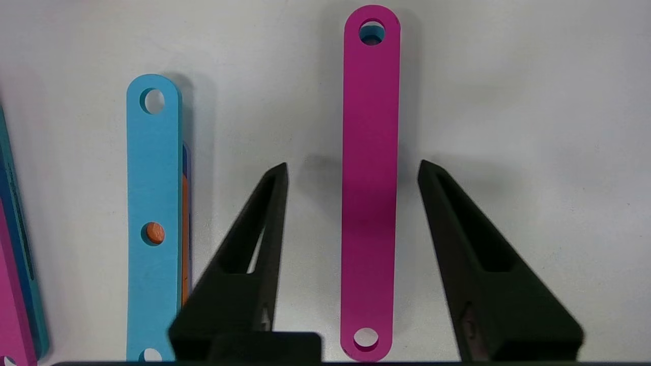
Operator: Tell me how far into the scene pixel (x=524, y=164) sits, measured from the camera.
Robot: 12.7 cm
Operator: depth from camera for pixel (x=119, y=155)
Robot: 13.6 cm
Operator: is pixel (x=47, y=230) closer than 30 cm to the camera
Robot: Yes
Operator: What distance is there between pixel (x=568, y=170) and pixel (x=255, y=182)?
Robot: 12.2 cm
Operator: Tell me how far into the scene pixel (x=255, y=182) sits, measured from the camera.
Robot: 13.3 cm
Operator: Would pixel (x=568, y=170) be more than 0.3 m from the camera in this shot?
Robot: No
